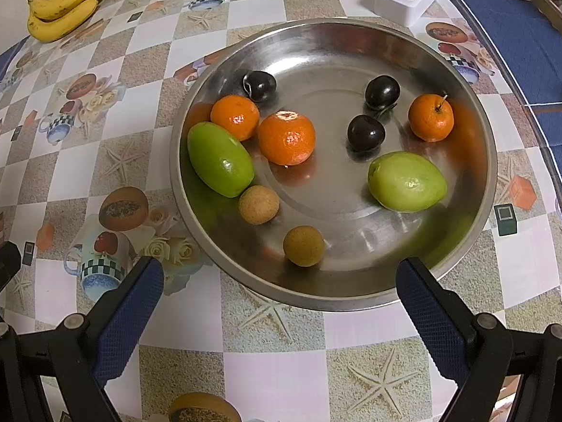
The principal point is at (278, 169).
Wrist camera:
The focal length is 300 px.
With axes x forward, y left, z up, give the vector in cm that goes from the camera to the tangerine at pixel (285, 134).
(19.2, -0.5, 2.8)
